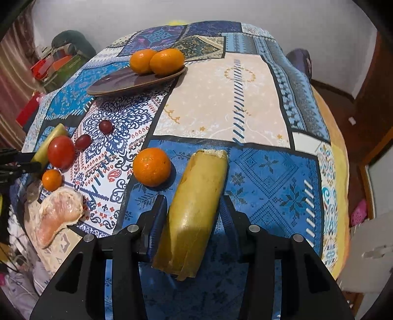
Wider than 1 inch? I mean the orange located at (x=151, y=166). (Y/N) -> Y
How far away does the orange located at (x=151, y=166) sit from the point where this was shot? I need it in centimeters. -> 13.0 centimeters
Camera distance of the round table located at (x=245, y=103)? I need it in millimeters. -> 183 millimeters
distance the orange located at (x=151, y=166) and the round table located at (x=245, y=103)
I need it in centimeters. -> 14.5 centimeters
